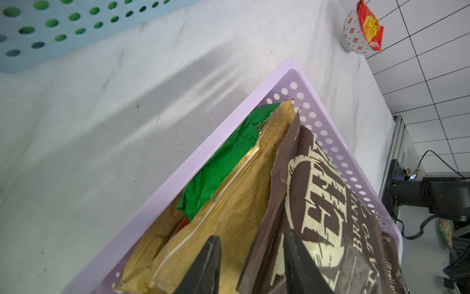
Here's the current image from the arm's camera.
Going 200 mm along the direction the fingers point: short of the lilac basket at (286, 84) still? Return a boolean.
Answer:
False
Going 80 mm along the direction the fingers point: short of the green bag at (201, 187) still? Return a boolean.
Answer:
False
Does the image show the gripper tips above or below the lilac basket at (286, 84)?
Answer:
Below.
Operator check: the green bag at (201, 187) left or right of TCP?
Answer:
Left.
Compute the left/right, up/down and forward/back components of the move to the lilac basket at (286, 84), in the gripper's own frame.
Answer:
5.4 cm to the right; 6.1 cm up; 15.5 cm forward.
